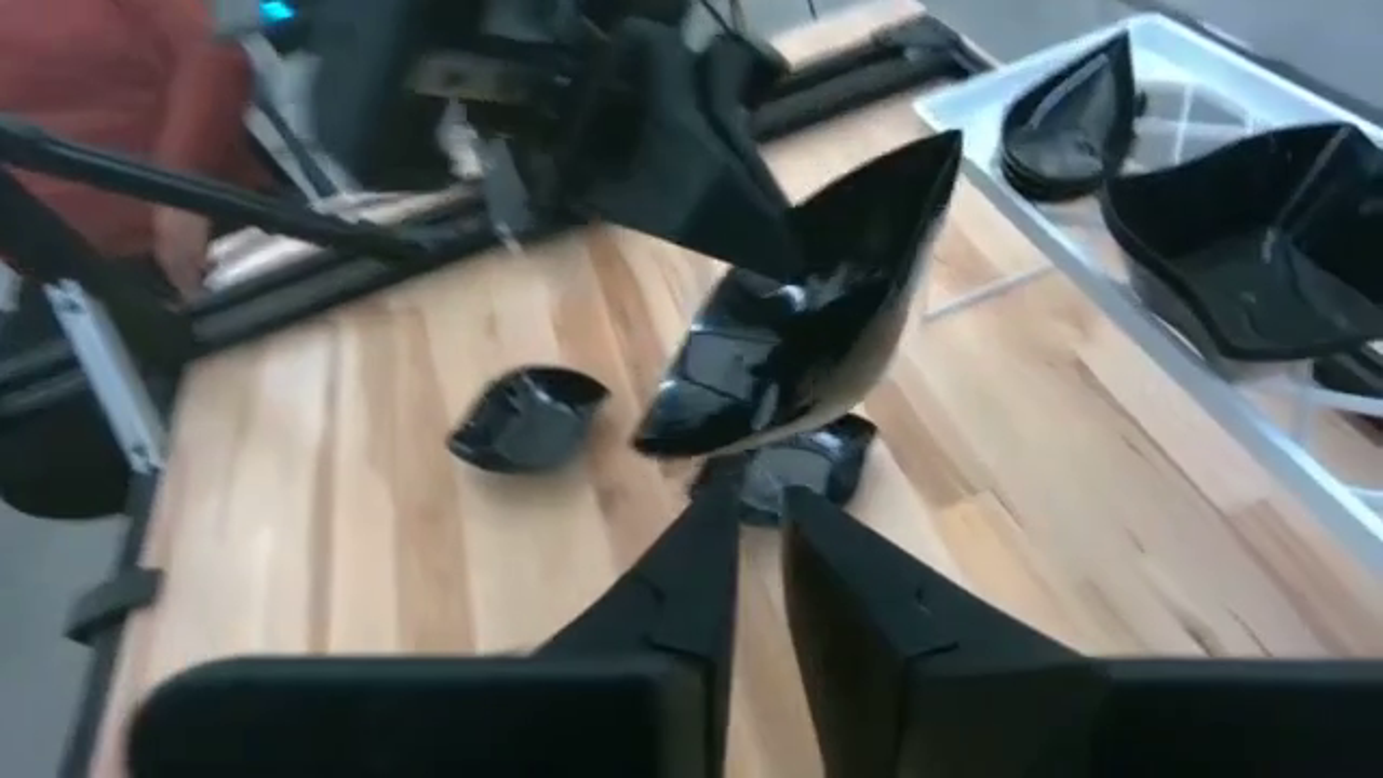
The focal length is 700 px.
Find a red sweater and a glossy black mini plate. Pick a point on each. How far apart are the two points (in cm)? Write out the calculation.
Red sweater: pixel (156, 74), depth ≈ 97.8 cm
Glossy black mini plate: pixel (526, 424), depth ≈ 44.6 cm
Gap in the image plane ≈ 80.0 cm
Depth gap = 97.8 - 44.6 = 53.2 cm
Distance = √(gap in the image plane² + depth gap²) = √(80.0² + 53.2²) = 96.1 cm
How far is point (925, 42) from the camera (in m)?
0.64
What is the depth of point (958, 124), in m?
0.34
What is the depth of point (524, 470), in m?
0.44
